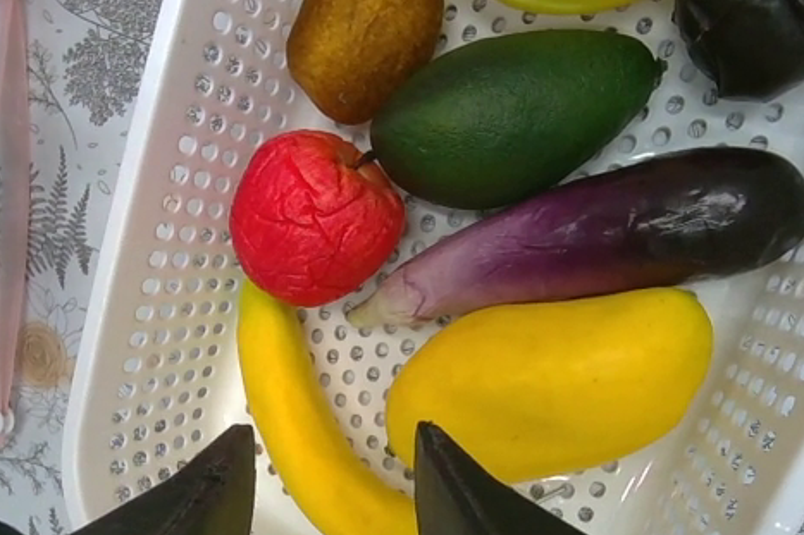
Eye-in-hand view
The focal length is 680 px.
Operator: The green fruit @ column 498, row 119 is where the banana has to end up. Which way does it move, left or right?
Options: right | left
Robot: right
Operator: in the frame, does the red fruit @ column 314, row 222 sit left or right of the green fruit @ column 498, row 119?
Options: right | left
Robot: left
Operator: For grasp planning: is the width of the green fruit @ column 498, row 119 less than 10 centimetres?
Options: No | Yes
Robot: Yes
